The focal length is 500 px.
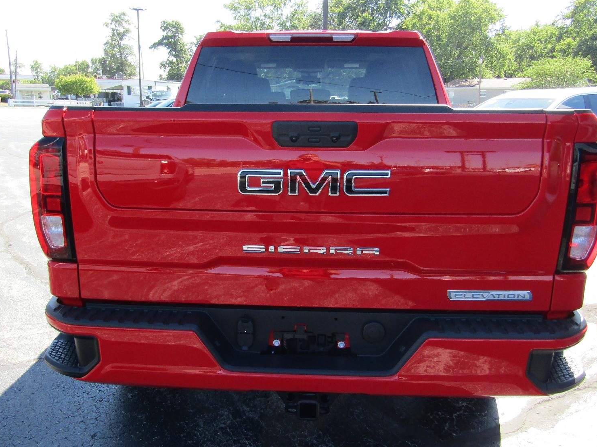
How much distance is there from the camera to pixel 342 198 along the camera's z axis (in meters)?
1.99

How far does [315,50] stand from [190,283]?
74.5 inches

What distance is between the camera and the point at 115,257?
81.0 inches

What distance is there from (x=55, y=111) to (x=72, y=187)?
0.32 metres

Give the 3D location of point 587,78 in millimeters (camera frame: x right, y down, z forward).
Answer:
(19064, -9582, 34440)

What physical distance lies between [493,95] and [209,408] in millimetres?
65452

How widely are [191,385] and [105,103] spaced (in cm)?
5862

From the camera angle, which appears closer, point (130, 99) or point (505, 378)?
point (505, 378)

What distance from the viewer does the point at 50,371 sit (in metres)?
3.34

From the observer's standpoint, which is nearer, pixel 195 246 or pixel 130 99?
pixel 195 246

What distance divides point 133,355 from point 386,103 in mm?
2190

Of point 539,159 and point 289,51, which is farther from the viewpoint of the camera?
point 289,51

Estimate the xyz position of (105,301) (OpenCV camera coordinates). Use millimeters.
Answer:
(-840, 340, 2126)

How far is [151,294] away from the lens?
2.10 meters

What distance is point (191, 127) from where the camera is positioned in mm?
1983

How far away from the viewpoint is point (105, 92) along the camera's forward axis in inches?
2815

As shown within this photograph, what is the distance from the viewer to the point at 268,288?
2076mm

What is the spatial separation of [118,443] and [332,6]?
7367 centimetres

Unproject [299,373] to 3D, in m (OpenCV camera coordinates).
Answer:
(0.00, 0.62, 2.06)

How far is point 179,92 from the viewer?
3.50 m

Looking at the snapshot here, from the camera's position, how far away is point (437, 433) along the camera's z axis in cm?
283

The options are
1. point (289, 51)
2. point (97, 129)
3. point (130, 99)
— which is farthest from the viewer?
point (130, 99)

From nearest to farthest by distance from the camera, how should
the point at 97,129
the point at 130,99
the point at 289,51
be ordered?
the point at 97,129
the point at 289,51
the point at 130,99
